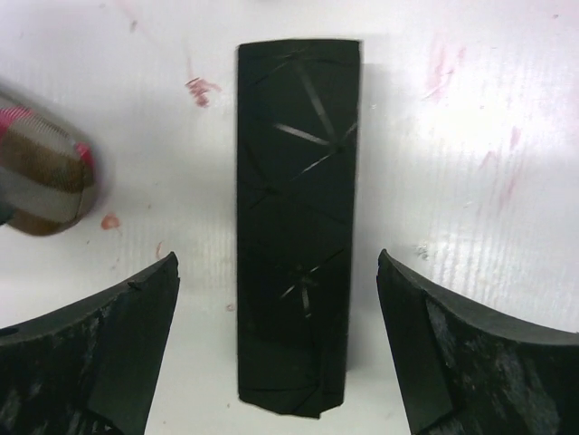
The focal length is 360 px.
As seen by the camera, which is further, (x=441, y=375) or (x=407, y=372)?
(x=407, y=372)

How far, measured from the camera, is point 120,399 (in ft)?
0.322

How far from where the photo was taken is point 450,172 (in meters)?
0.165

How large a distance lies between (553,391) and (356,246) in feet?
0.415

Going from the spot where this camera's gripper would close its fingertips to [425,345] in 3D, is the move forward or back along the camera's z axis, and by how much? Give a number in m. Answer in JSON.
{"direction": "back", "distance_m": 0.052}

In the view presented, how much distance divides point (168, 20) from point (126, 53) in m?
0.030

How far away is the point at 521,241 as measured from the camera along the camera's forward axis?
164 mm

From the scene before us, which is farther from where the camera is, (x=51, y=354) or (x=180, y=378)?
(x=180, y=378)

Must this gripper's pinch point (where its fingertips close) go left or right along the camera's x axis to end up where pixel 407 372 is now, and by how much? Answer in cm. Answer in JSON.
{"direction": "right", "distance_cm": 4.3}

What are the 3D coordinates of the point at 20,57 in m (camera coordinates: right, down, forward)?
(-0.154, -0.092, 0.200)

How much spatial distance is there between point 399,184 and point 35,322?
148 millimetres

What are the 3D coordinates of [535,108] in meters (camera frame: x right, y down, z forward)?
(0.107, -0.049, 0.154)

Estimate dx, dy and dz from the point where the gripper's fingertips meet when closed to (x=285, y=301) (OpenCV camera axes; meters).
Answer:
(0.003, 0.016, 0.008)

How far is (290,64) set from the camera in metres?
0.143

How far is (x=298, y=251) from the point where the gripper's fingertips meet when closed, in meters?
0.011

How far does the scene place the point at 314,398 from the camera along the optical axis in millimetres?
162

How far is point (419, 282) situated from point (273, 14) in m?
0.140

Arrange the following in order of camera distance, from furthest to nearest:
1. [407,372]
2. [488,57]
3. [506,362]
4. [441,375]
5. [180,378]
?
[180,378], [488,57], [407,372], [441,375], [506,362]

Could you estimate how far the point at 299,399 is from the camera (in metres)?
0.163

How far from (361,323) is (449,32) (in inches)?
5.70

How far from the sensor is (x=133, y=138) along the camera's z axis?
19.4 centimetres

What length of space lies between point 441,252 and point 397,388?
7.7 centimetres

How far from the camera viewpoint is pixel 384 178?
17.2 cm

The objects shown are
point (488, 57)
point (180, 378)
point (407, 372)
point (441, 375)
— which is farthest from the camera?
point (180, 378)

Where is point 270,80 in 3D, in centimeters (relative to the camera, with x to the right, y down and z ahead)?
(-0.9, -5.6, 14.4)

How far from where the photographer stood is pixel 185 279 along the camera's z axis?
0.662ft
